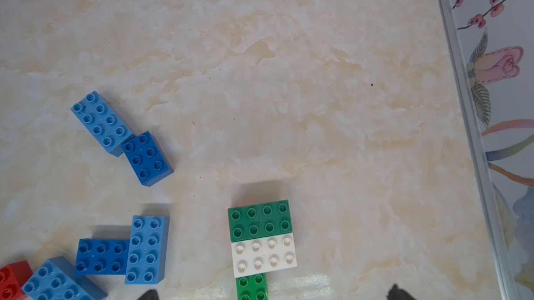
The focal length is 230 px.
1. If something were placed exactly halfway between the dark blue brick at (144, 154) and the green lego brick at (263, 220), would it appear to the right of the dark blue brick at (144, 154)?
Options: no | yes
yes
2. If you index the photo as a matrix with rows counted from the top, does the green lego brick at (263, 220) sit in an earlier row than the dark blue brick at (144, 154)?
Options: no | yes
no
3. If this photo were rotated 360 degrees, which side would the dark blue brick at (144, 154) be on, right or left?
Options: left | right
left
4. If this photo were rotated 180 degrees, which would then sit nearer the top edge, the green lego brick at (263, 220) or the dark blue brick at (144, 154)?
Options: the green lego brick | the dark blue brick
the green lego brick
